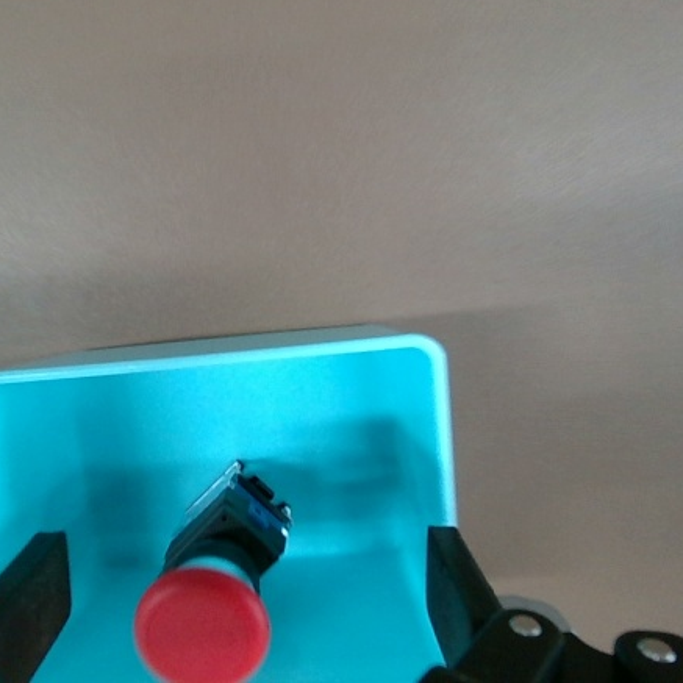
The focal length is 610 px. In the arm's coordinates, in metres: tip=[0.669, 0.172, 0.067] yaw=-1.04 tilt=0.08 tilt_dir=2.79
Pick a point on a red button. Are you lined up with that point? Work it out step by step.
Red button: pixel (202, 624)
Where the gripper would land: (275, 444)
Gap right in the picture ≈ -0.014 m
Gap up in the picture ≈ -0.023 m
Picture right, in the arm's axes = (cos(yaw), sin(yaw)) = (cos(-1.04), sin(-1.04)) = (0.506, -0.862)
Picture up, in the arm's axes = (-sin(yaw), cos(yaw)) = (0.862, 0.506)
Move = gap right · picture right + gap up · picture up = -0.014 · (0.506, -0.862) + (-0.023) · (0.862, 0.506) = (-0.027, 0.000) m
Target = tip + move = (0.669, 0.172) + (-0.027, 0.000) = (0.642, 0.172) m
Length of the move = √((-0.027)² + 0.000²) = 0.027 m
Lined up (within 0.02 m)? 0.027 ≥ 0.02, so no
